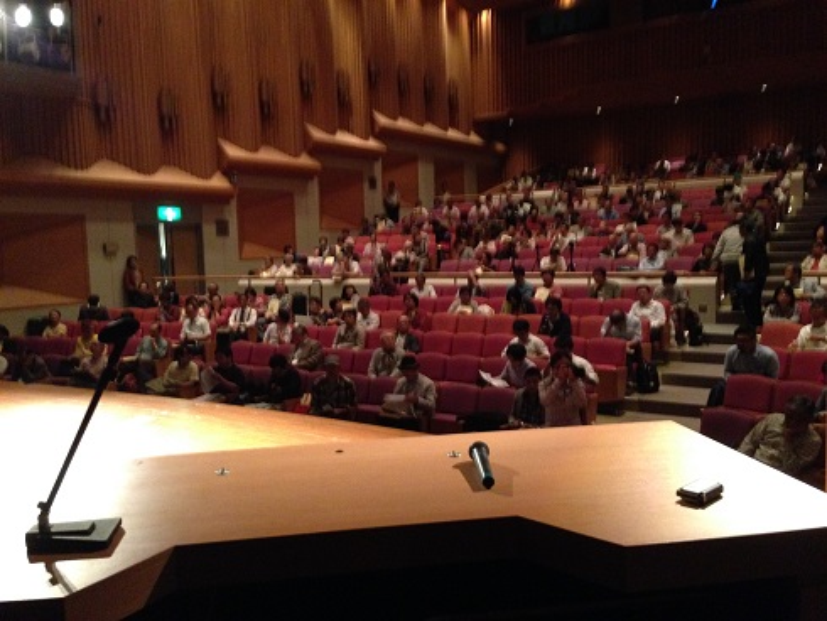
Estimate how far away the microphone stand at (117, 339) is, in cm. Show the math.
Edges: (134, 316), (47, 555)
Physical size ≈ 42.3 cm
Apparent size = sqrt((134 - 47)^2 + (555 - 316)^2) = 254 px
Focal length ≈ 790 px
Distance = focal length * physical size / apparent size = 790 * 42.3 / 254 = 131.6 cm
